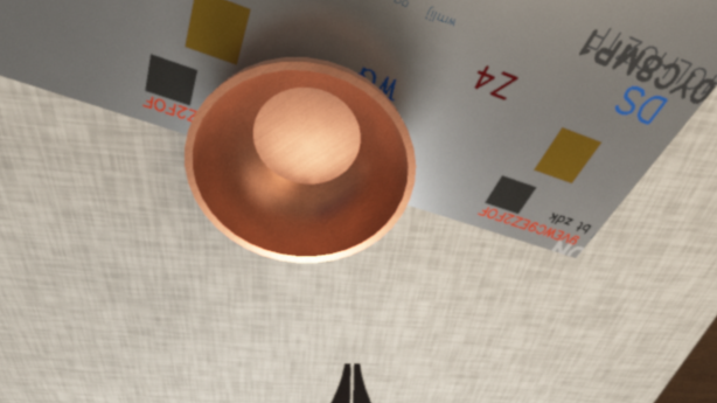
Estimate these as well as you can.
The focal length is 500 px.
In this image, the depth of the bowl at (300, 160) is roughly 0.228 m.
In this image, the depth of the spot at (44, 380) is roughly 0.323 m.
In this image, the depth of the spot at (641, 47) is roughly 0.206 m.
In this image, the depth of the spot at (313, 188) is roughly 0.235 m.
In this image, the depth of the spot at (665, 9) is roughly 0.198 m.
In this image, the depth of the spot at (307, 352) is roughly 0.311 m.
